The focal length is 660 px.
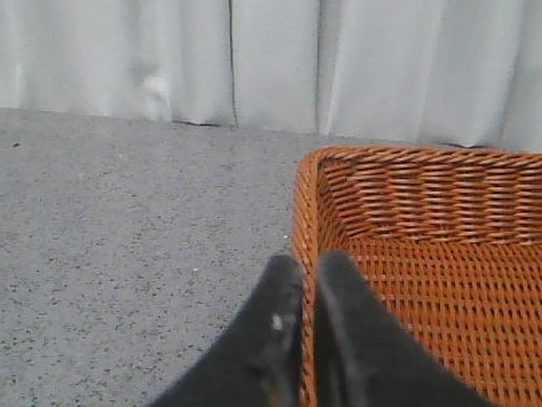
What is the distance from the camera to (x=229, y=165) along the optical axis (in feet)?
1.91

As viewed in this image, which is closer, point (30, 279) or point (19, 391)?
point (19, 391)

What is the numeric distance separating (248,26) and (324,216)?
0.25 meters

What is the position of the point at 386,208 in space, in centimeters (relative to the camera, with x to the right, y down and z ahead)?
(8.1, 0.3, 46.0)

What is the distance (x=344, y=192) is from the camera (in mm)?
453

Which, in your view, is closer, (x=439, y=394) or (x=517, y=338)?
(x=439, y=394)

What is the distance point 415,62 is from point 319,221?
0.27 m

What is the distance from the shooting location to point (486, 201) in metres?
0.46

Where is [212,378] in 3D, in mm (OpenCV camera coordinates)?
(-6, 19, 74)

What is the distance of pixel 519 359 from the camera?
35.6 centimetres

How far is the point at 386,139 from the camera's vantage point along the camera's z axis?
647mm

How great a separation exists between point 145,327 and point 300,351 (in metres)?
0.32

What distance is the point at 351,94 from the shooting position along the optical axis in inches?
24.61

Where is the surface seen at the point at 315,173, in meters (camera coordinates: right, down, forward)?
(0.028, -0.019, 0.422)

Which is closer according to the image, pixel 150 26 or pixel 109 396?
pixel 109 396

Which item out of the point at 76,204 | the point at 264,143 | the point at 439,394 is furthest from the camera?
the point at 264,143

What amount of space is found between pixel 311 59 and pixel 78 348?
0.34 metres

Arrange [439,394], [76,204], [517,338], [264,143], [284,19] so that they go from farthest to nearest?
[264,143] > [284,19] > [76,204] > [517,338] > [439,394]

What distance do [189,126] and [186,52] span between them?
0.256ft

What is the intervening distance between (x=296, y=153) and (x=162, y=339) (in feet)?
0.89

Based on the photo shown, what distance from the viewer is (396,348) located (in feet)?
0.26

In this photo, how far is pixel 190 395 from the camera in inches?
2.77

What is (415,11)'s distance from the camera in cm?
57.3
